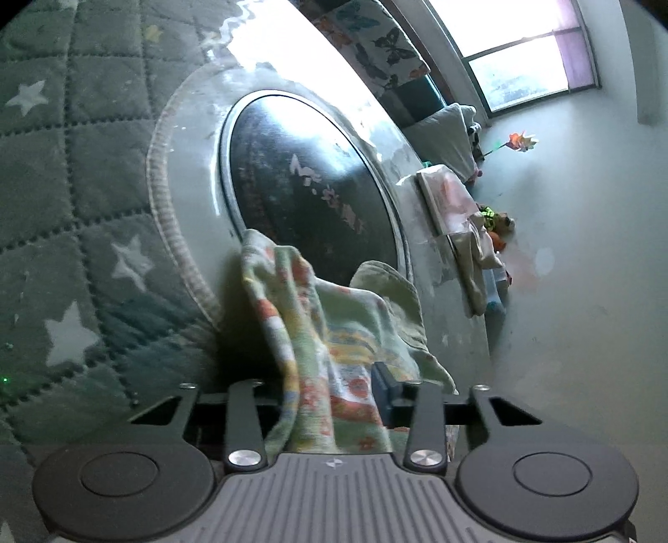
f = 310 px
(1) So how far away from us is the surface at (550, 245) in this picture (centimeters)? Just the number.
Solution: 168.8
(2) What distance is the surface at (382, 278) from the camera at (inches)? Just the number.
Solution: 10.6
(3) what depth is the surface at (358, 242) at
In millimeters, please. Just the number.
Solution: 285
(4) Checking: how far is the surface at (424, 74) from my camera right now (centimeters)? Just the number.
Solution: 143.7
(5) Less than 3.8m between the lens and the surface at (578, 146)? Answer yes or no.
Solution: Yes.
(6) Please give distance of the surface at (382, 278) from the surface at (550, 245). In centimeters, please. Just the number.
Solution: 200.9
